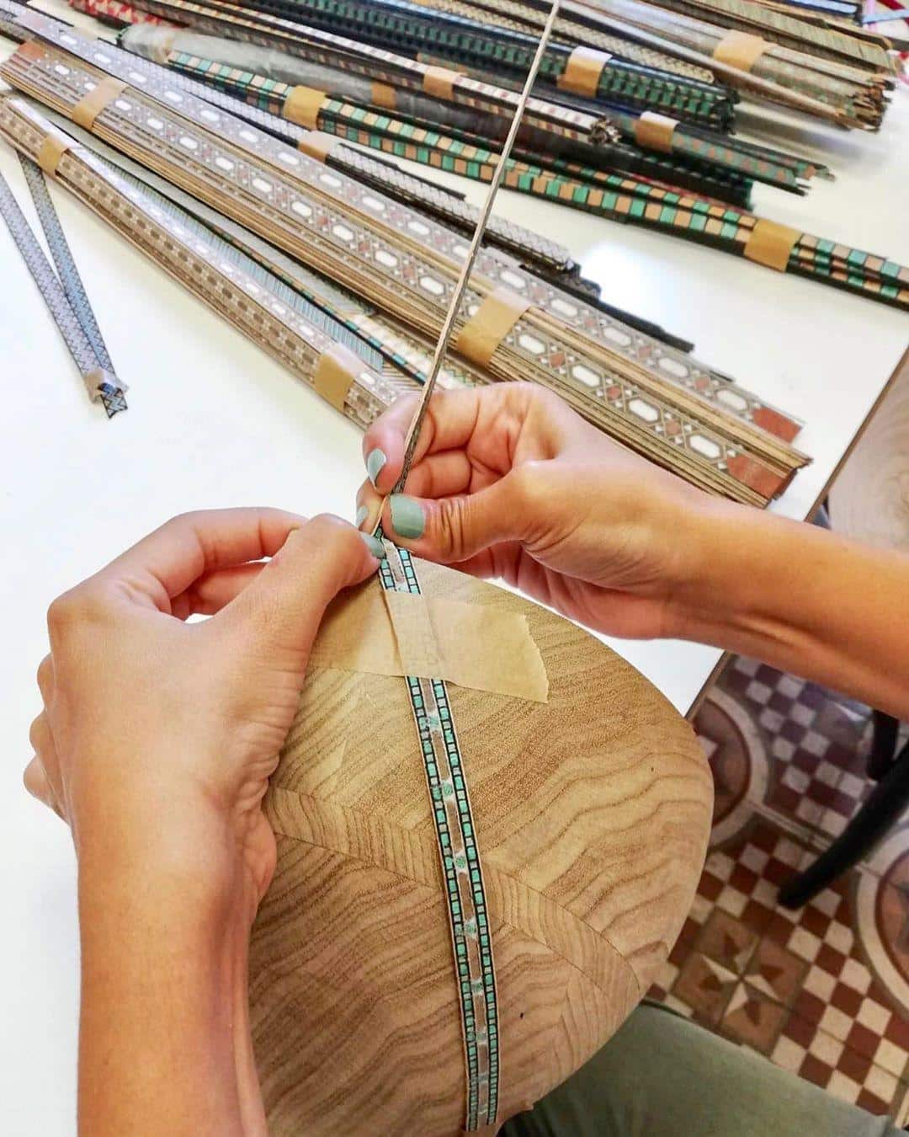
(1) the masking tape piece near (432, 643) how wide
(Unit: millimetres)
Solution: 29 millimeters
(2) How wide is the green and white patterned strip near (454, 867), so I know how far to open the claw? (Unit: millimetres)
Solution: 11 millimeters
